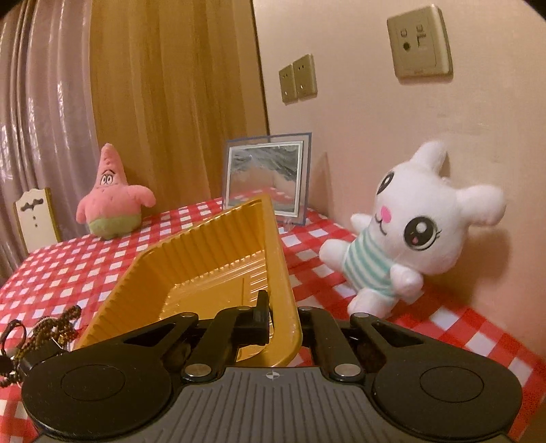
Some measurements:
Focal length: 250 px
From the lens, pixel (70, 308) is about 303mm away.
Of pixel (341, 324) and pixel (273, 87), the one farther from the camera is pixel (273, 87).
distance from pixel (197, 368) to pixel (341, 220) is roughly 444mm
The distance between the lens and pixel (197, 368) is 55mm.
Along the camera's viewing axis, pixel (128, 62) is 497mm out.
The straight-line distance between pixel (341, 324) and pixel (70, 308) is 422mm.
